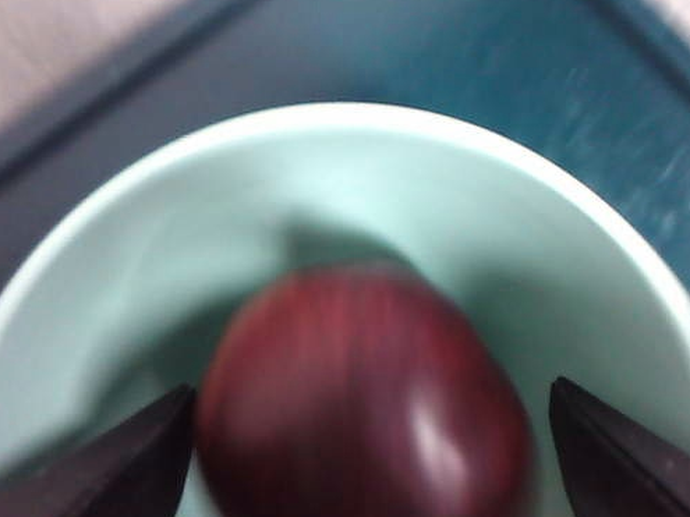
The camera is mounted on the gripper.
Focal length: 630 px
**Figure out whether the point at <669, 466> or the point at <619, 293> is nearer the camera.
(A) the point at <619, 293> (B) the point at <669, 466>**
B

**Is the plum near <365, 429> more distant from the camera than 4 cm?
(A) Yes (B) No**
A

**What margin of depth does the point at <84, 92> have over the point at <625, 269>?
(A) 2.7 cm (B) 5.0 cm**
B

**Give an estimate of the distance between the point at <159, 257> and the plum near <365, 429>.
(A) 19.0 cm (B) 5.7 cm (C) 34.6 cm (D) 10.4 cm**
B

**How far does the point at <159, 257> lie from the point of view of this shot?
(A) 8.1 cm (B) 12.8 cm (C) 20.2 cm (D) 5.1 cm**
B

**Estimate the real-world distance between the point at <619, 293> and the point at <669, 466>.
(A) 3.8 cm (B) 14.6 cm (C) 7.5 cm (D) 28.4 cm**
A

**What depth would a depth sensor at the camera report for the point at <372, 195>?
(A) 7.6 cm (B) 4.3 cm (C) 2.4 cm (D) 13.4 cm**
D

